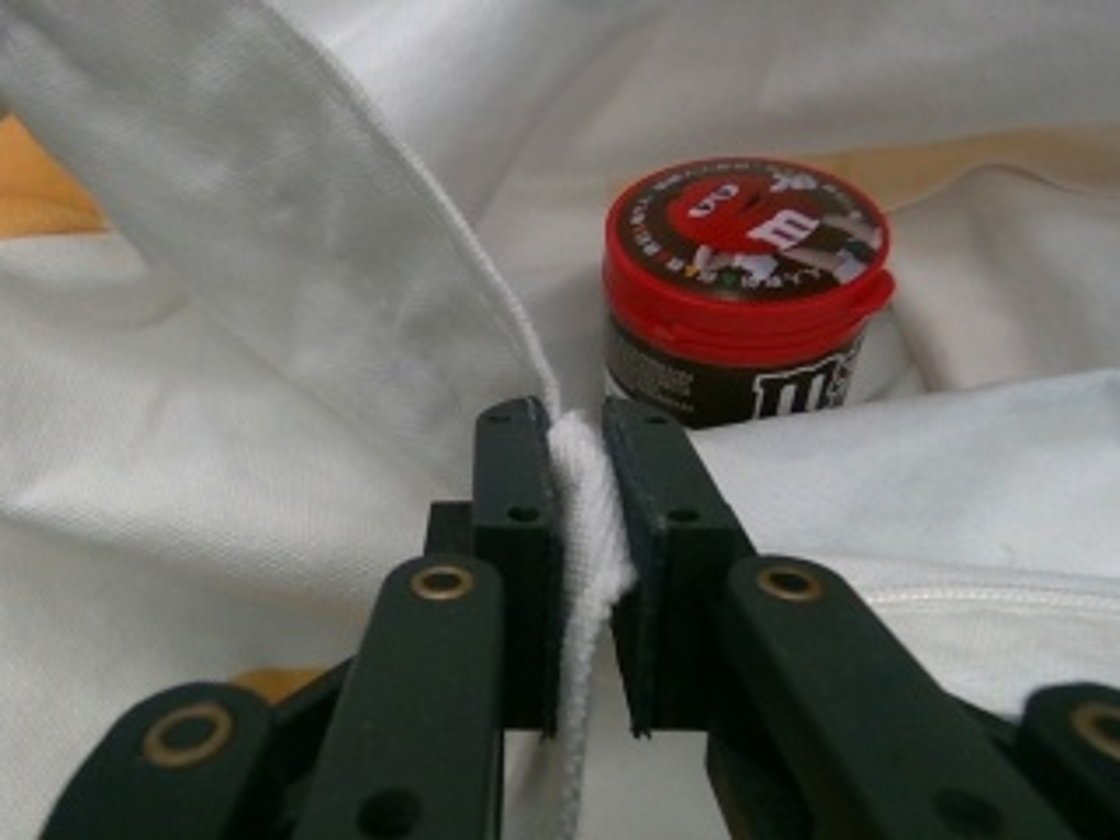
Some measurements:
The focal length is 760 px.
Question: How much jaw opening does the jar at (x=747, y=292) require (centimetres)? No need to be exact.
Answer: Probably around 6 cm.

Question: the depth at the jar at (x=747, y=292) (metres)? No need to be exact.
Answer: 0.16 m from the camera.

